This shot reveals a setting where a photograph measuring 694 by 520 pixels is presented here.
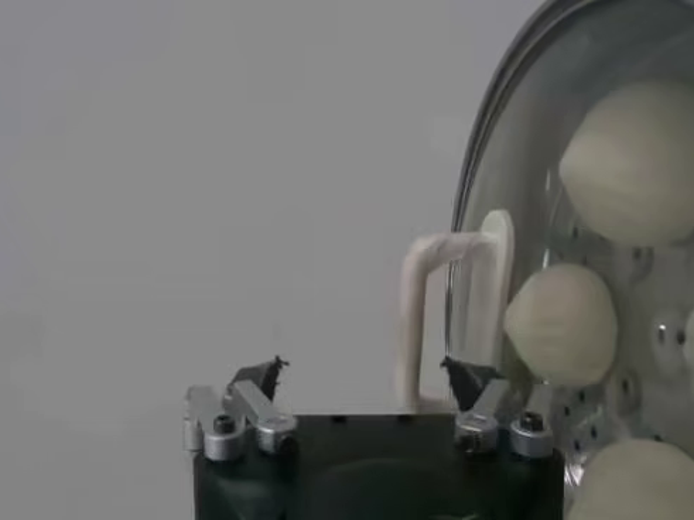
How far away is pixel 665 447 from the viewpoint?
0.711ft

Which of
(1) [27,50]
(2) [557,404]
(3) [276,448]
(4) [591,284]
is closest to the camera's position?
(3) [276,448]

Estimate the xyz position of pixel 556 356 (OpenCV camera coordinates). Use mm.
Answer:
(120, 55, 267)

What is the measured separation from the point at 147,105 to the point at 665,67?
0.45 meters

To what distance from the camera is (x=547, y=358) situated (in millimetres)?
273

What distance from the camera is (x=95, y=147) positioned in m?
0.48

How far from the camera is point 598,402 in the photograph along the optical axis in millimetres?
268

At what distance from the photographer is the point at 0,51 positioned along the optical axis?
1.551 ft

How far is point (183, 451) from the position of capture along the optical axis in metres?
0.50

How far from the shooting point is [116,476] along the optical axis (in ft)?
1.63

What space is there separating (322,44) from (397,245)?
0.23m

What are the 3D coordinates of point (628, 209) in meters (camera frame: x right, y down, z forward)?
(0.126, -0.022, 0.209)

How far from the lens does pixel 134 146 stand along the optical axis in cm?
48.4

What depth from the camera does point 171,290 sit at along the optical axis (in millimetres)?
495

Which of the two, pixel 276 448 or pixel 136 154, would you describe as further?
pixel 136 154

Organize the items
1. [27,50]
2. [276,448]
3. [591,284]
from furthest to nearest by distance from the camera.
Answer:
[27,50] > [591,284] > [276,448]

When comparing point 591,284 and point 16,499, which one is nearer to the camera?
point 591,284

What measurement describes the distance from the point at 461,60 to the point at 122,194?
39.5 centimetres

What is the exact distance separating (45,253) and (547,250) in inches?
19.05

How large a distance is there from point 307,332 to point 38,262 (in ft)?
0.97

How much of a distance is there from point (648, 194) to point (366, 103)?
353 mm

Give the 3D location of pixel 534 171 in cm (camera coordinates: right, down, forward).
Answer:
(11.7, -5.5, 29.0)
